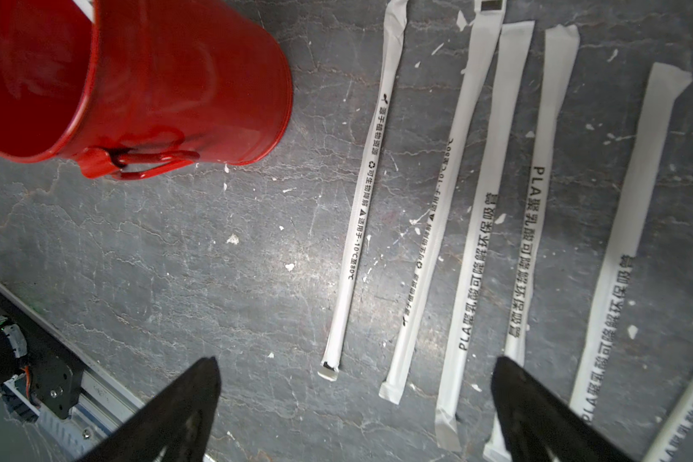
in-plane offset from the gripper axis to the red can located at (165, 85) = 77mm to the left, 79mm up
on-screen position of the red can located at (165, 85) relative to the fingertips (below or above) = above
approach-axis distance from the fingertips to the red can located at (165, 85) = 56mm
